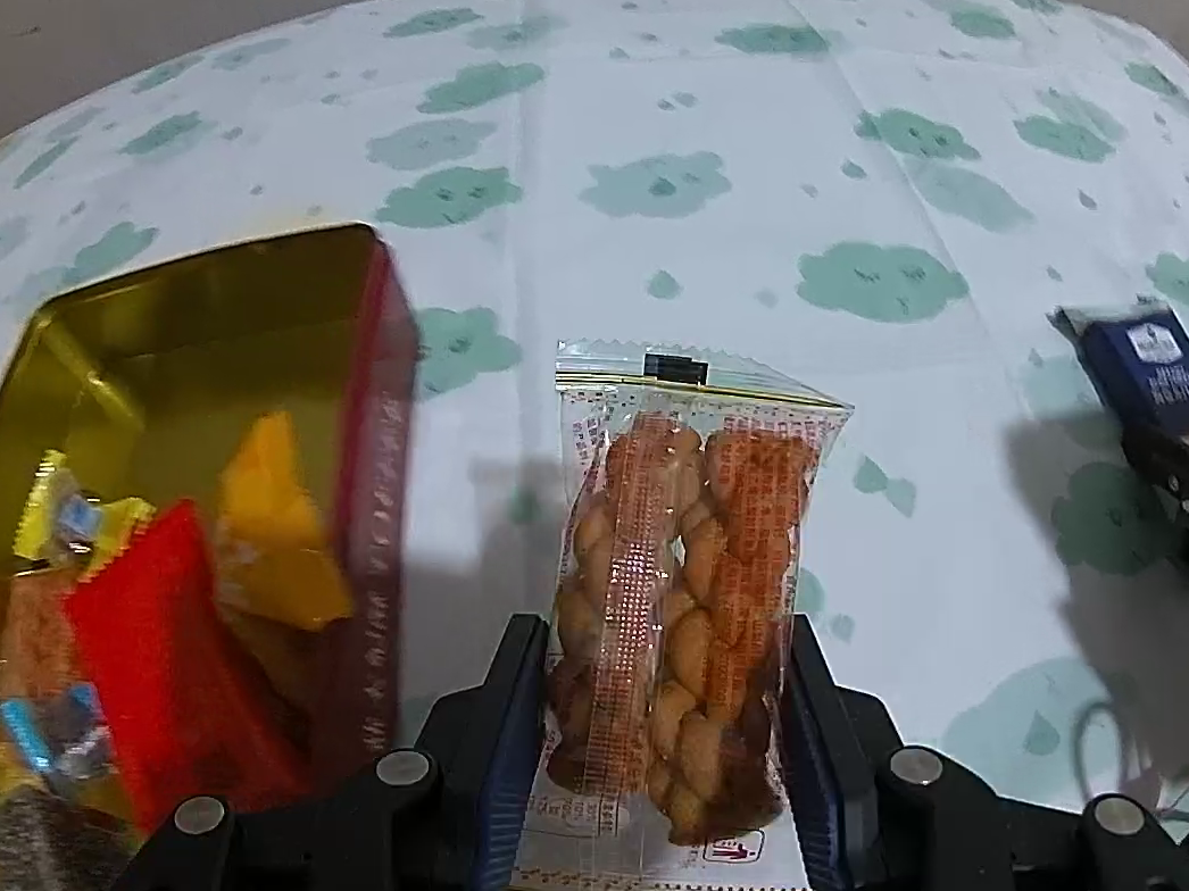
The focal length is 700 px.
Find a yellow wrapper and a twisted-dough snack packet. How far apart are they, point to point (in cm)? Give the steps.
Yellow wrapper: pixel (275, 568), depth ≈ 14.6 cm
Twisted-dough snack packet: pixel (692, 466), depth ≈ 11.8 cm
Gap across the image ≈ 9.9 cm
Depth gap = 14.6 − 11.8 = 2.8 cm
Distance = √(gap across the image² + depth gap²) = √(9.9² + 2.8²) = 10.3 cm
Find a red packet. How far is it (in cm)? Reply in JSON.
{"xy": [186, 713], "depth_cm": 14.1}
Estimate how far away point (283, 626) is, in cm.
15.2
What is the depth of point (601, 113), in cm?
32.2
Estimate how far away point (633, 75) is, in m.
0.342
